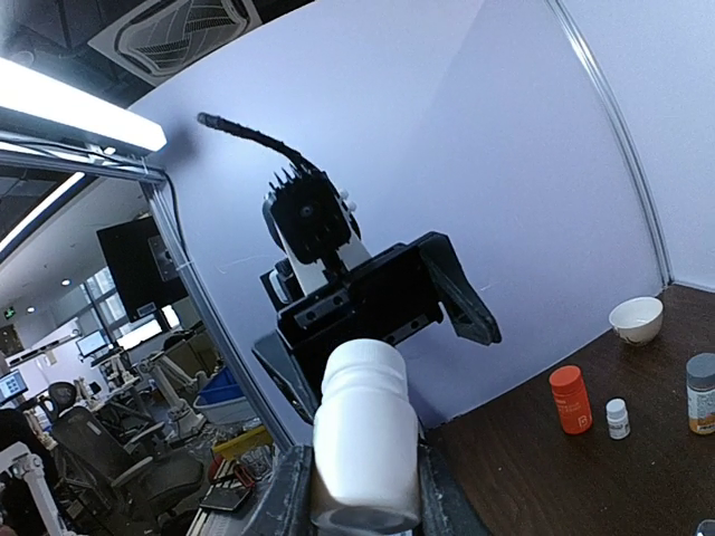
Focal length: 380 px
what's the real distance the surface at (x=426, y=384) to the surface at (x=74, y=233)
14 ft
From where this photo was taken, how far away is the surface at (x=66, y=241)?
11 ft
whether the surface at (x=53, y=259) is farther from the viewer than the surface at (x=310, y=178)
Yes
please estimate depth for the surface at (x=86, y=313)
11 ft
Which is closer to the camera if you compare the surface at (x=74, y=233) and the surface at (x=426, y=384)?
The surface at (x=426, y=384)
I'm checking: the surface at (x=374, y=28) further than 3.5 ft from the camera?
No
